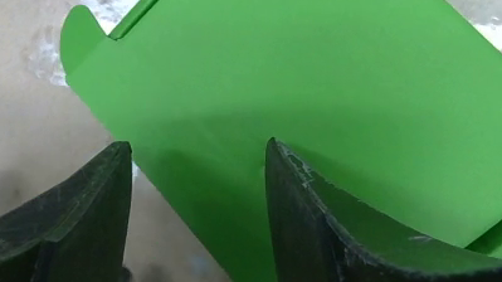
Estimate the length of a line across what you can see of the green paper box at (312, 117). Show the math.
Actual size ≈ 10.3 cm
Edges: (187, 223), (448, 4)
Size in pixels = sqrt((448 - 187)^2 + (223 - 4)^2) = 341 px
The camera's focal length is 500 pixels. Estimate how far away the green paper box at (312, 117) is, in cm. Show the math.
Depth = focal length * actual size / size in pixels = 500 * 10.3 / 341 = 15.1 cm
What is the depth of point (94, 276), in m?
0.099
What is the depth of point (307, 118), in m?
0.150
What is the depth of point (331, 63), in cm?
14.8
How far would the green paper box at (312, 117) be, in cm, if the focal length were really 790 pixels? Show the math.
Depth = focal length * actual size / size in pixels = 790 * 10.3 / 341 = 23.9 cm
